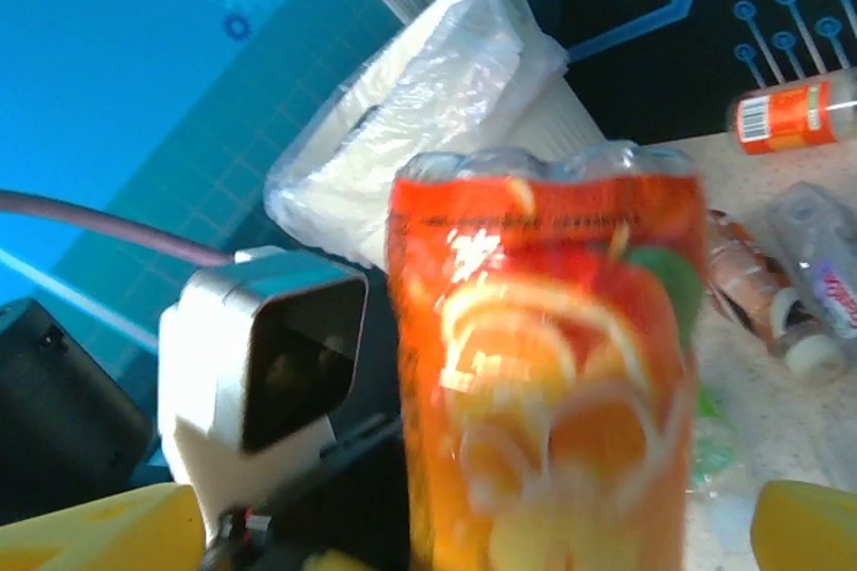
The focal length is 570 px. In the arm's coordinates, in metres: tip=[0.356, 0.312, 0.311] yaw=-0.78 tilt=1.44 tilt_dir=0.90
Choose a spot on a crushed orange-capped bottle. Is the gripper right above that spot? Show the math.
Crushed orange-capped bottle: at (546, 281)
Where the gripper would land: (562, 569)
Error right in the image ≈ 0.028 m (as if seen from straight overhead; perspective puts the point's pixel left of the landing spot)
Error up in the image ≈ 0.025 m
Image right, in the arm's axes = (cos(yaw), sin(yaw)) = (cos(-0.78), sin(-0.78)) = (0.711, -0.703)
Image up, in the arm's axes = (-sin(yaw), cos(yaw)) = (0.703, 0.711)
Move = error right * image right + error up * image up = 0.028 * (0.711, -0.703) + 0.025 * (0.703, 0.711) = (0.037, -0.002) m
New position = tip + move = (0.356, 0.312) + (0.037, -0.002) = (0.393, 0.310) m
Distance to move = sqrt(0.037^2 + (-0.002)^2) = 0.037 m
Lined up (within 0.02 m)? 0.037 >= 0.02, so no
